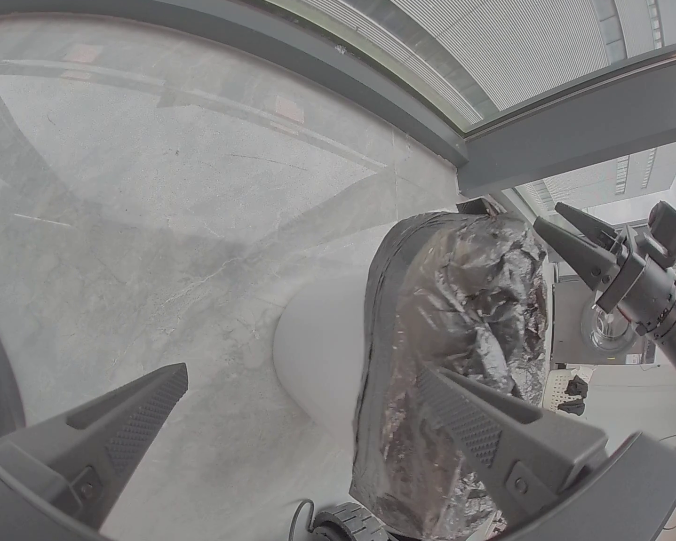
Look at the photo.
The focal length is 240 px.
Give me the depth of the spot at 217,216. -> about 26.1 cm
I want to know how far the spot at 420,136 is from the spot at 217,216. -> about 48.4 cm
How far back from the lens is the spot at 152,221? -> about 21.6 cm
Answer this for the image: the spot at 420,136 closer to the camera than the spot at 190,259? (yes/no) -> no
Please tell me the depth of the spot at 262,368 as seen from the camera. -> about 28.6 cm
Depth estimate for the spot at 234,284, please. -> about 27.1 cm
